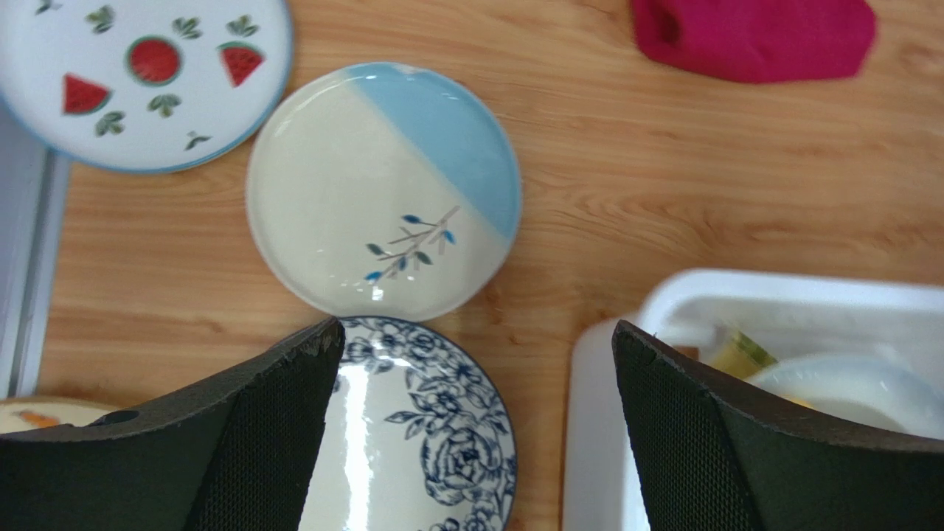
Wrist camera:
Were the fruit-print plate at (145, 78) exchanged with an item placed at the very middle of the picture, in which direction, left or right, would the fruit-print plate at (145, 78) be carried?
[A] left [B] right
Answer: [B] right
Want the fruit-print plate at (145, 78) farther from the image centre? Push it from which side, right or left?
[A] left [B] right
Answer: [B] right
